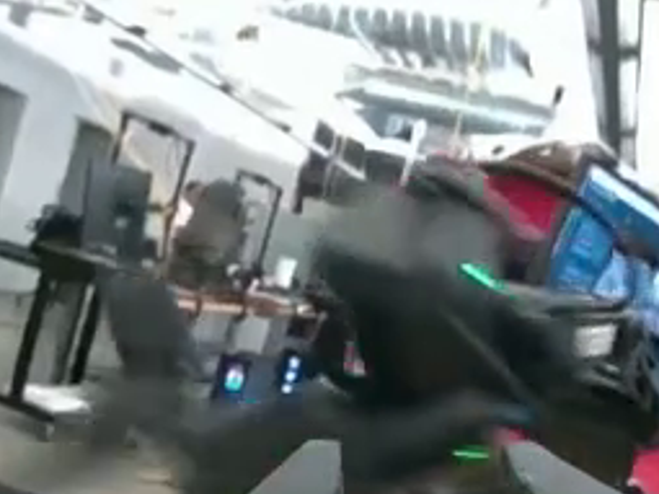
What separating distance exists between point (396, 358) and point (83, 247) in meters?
4.315

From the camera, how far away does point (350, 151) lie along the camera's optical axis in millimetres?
5387

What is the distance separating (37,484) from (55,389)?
3.571 ft

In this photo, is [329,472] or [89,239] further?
[89,239]

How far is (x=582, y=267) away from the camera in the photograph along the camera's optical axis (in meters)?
1.324

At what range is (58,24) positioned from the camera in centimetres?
529.2

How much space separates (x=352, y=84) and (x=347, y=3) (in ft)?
1.798

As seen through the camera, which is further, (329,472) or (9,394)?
(9,394)

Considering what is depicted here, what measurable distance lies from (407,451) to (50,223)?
179.85 inches

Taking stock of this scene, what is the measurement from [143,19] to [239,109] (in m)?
0.806

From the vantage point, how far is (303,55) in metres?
5.414

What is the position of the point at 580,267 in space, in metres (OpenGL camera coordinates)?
(0.397, -0.034, -1.319)

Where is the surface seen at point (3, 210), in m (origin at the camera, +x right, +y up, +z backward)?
(-1.983, 0.210, -5.197)

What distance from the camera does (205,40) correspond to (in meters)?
5.472

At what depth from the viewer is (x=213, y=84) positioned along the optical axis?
546.4cm

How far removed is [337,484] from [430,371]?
22.9 centimetres

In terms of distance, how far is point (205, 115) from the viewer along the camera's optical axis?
5451mm

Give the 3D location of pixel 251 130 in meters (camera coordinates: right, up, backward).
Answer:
(-0.490, 0.727, -5.471)

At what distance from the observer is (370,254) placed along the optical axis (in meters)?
0.304

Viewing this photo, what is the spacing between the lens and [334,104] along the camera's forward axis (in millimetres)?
5395
